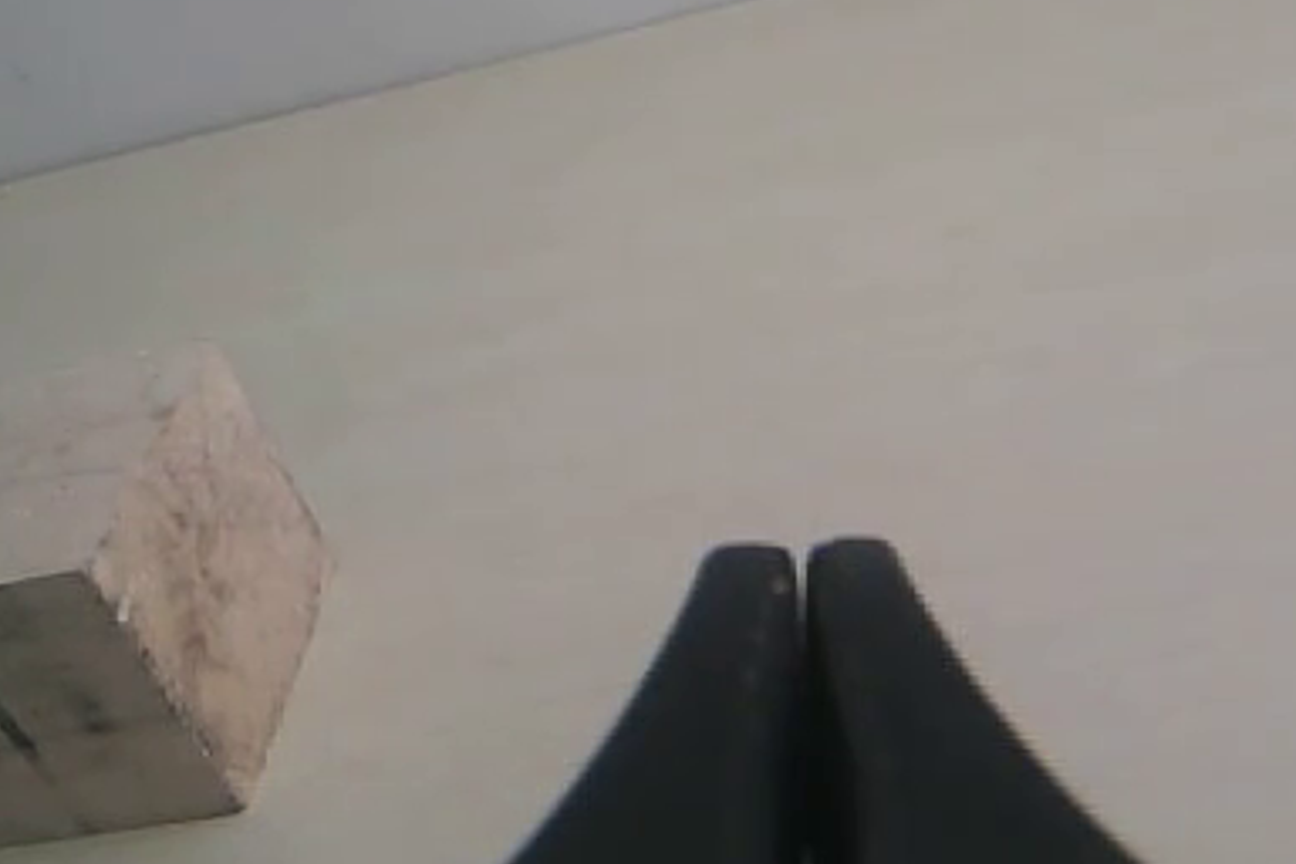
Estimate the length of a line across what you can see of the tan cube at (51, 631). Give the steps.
Physical span ~ 10.9 cm
Endpoints: (2, 385), (91, 831)
Apparent span = sqrt((91 - 2)**2 + (831 - 385)**2) = 455 px
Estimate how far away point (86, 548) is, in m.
0.349
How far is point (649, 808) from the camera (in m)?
0.082
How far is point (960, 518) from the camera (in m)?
0.403
